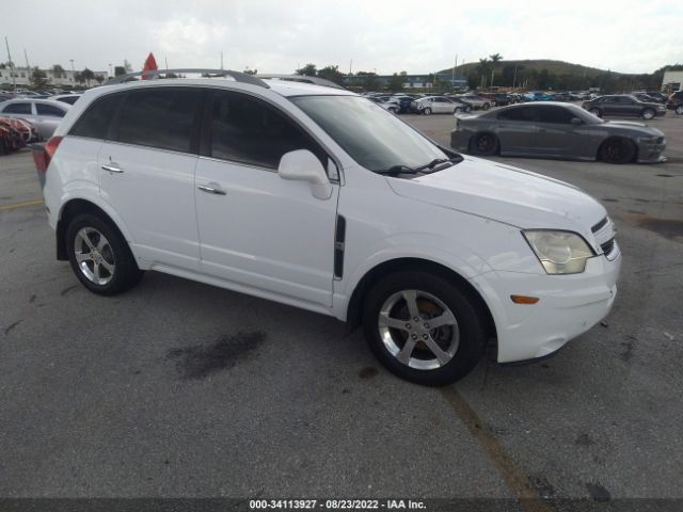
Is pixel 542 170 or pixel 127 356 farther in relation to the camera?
pixel 542 170

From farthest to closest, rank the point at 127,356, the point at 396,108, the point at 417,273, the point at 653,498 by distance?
the point at 396,108
the point at 127,356
the point at 417,273
the point at 653,498

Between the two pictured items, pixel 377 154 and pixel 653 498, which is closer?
pixel 653 498

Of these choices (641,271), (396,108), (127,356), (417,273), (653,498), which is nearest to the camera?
(653,498)

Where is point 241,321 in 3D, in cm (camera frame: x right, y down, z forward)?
(-78, 51, 394)

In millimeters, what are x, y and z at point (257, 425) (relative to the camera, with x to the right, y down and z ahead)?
(-457, 923, 2742)

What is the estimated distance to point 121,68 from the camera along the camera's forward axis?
4206 cm

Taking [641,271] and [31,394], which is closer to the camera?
[31,394]

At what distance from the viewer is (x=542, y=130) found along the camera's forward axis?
12602 mm

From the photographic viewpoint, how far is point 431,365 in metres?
3.05

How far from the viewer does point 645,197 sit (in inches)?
338

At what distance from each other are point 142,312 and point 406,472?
2.62 metres

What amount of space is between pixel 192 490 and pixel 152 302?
7.50 ft

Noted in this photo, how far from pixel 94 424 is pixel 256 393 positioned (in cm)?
89

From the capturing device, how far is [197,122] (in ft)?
11.8

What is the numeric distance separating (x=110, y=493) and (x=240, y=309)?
1.99 m

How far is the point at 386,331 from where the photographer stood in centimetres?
314

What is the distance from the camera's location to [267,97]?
3.33 m

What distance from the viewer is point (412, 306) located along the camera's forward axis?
2.98 m

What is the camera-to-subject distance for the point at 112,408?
113 inches

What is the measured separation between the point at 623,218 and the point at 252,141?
6.06 metres

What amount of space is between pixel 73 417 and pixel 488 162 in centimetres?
346

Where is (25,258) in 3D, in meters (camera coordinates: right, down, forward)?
(-3.36, 0.03, 5.33)
